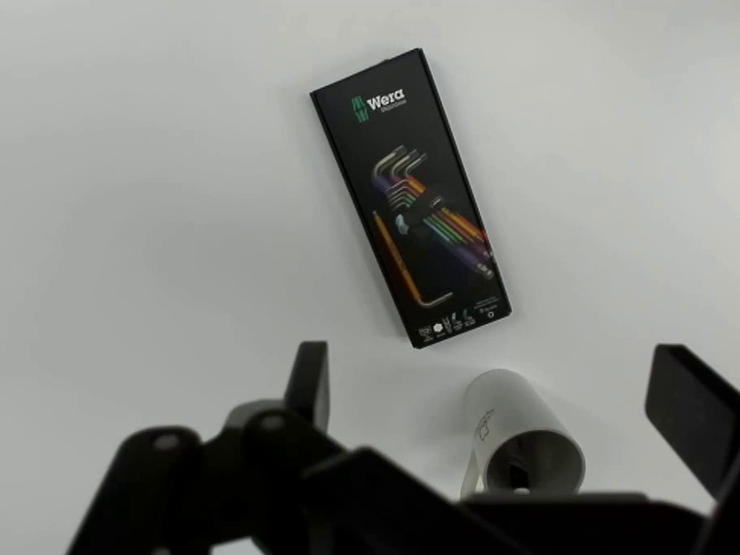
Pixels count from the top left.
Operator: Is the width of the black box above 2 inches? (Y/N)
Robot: Y
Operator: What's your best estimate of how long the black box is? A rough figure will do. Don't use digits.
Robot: Nine inches
